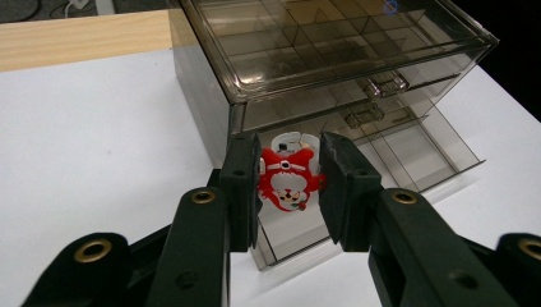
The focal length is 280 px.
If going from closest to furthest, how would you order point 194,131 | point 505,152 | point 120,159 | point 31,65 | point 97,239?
point 97,239
point 120,159
point 194,131
point 31,65
point 505,152

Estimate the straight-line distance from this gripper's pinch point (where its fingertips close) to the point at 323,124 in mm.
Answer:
105

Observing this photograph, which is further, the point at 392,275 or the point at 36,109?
the point at 36,109

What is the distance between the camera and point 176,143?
240 mm

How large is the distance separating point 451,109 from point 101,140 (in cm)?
37.3

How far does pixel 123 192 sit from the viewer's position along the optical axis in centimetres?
21.0

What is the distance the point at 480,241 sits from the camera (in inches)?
9.70

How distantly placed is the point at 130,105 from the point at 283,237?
179mm

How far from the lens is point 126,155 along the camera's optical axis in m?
0.23

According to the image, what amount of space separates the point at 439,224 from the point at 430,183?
0.23m

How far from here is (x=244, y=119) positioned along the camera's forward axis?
15.7 centimetres

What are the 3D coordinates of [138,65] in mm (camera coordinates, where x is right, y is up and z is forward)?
(-132, 88, 276)

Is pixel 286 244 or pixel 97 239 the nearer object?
pixel 97 239

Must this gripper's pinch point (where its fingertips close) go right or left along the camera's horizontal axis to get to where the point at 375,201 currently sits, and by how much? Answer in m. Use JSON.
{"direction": "right", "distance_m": 0.021}

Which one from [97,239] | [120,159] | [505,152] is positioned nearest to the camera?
[97,239]

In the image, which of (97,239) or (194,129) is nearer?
(97,239)

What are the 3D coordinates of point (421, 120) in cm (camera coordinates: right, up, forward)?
(16.2, 3.5, 29.6)

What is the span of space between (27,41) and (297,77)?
313mm

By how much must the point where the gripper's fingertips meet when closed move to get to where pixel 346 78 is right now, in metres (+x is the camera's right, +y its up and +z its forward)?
(0.037, 0.053, 0.056)

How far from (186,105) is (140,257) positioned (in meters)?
0.21

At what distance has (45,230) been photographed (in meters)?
0.19

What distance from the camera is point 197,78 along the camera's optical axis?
189mm

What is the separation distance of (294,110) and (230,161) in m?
0.10

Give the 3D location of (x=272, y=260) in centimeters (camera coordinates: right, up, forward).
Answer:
(0.1, -7.0, 18.1)

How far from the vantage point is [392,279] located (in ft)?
0.22

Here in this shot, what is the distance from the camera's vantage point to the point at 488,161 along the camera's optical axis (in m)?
0.30

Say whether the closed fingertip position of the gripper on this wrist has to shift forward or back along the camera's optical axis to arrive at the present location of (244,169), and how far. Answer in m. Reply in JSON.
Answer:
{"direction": "back", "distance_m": 0.032}
